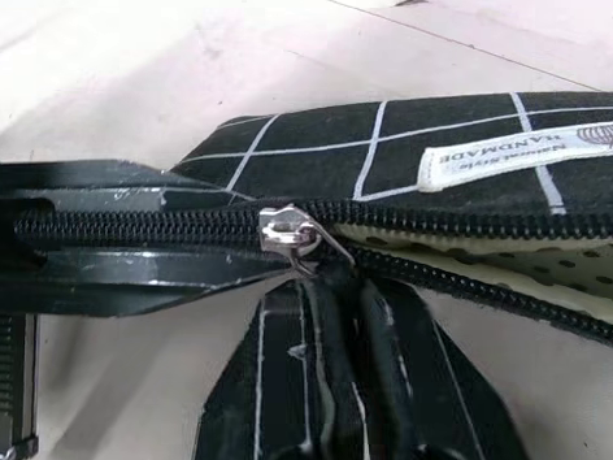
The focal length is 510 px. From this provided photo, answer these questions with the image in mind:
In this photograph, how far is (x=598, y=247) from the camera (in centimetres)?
8.9

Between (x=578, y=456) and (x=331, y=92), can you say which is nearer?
(x=578, y=456)

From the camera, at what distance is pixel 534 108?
0.12 metres

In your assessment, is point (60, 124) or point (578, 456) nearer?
point (578, 456)

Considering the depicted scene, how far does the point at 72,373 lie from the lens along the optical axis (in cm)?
16.1

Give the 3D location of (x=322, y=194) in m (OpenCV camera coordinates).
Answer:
(0.003, -0.007, 0.100)

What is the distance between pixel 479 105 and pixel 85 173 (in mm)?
96

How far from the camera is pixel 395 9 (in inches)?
9.38

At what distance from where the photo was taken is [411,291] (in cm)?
8.1

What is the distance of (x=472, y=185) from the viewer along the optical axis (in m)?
0.09

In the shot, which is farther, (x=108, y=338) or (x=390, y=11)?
(x=390, y=11)

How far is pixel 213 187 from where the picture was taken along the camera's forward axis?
0.10 m

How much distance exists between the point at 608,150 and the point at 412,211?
39 mm

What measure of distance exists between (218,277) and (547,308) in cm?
5.7

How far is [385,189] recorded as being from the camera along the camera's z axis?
0.10 meters

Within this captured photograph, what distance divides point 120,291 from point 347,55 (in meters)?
0.16

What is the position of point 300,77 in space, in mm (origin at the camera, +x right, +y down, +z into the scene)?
(-3, -66, 221)

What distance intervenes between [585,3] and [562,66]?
4.0cm

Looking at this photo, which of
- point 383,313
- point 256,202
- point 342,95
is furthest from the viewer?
point 342,95

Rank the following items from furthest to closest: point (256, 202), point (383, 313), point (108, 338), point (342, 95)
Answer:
point (342, 95) → point (108, 338) → point (256, 202) → point (383, 313)

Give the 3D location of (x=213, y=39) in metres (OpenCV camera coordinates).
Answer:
(-0.045, -0.093, 0.248)

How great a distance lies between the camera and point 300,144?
13.7 centimetres
